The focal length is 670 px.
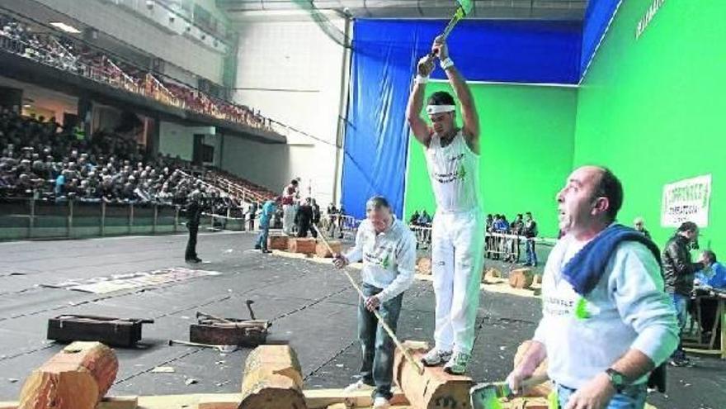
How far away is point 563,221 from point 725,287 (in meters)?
7.17

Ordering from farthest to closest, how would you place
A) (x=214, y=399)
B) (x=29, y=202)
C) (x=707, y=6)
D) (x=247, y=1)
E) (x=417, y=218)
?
(x=247, y=1) > (x=417, y=218) > (x=29, y=202) > (x=707, y=6) > (x=214, y=399)

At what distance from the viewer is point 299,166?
1494 inches

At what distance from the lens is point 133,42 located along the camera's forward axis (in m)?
32.4

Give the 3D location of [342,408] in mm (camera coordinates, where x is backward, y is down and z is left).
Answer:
(-4570, 1398, 139)

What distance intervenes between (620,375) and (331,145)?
34512mm

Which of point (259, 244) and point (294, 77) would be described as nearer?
point (259, 244)

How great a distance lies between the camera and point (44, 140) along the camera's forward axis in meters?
22.2

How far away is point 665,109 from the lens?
12359 millimetres

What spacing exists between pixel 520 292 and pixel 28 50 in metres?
18.5

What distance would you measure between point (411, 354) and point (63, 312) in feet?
14.8

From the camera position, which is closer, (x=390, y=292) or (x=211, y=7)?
(x=390, y=292)

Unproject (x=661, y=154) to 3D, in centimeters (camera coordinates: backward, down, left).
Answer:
(-1241, -94, -556)

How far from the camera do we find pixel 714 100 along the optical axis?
31.8 feet

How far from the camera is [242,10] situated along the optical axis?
34.4 m

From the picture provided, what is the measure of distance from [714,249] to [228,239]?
1527cm

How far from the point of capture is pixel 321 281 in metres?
12.0

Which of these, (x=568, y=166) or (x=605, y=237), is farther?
(x=568, y=166)

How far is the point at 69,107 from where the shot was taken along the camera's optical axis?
32000mm

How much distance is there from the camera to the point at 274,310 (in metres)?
8.59

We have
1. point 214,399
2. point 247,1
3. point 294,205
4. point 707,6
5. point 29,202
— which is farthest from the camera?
point 247,1

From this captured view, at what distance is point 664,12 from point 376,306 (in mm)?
10655

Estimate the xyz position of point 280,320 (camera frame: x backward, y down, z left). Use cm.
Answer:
(-793, 137, 99)
